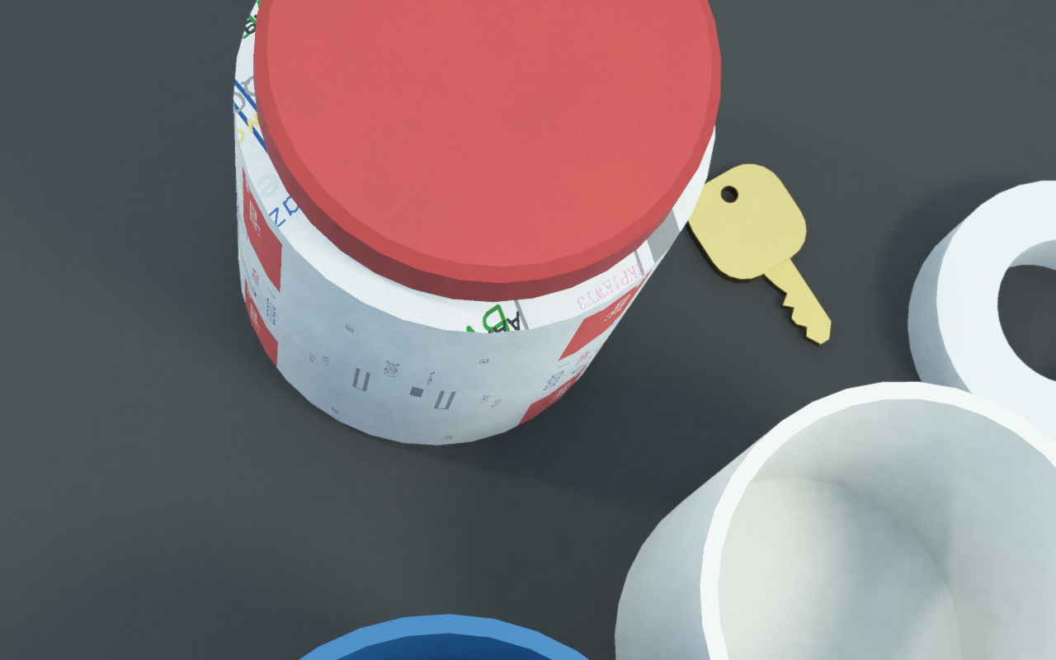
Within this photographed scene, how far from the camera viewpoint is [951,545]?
1.305 feet

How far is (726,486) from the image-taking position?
0.330m

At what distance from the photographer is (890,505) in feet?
1.339

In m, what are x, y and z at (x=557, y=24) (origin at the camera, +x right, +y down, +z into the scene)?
(0.005, -0.048, 0.307)

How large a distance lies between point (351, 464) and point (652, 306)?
0.073 m

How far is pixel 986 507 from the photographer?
37.3 cm

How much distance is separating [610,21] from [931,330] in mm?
136

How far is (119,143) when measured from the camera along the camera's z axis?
41.4 cm

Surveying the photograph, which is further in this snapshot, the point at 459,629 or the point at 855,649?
the point at 855,649

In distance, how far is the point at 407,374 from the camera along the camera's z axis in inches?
13.60

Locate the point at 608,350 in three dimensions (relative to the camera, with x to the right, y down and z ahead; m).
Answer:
(0.017, 0.004, 0.417)

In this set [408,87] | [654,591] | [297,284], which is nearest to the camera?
[408,87]

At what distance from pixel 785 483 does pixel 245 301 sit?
11.9 centimetres

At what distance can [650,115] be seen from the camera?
305mm

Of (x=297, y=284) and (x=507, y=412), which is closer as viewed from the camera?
(x=297, y=284)

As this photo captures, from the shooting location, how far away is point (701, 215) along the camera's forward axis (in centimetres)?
42.4
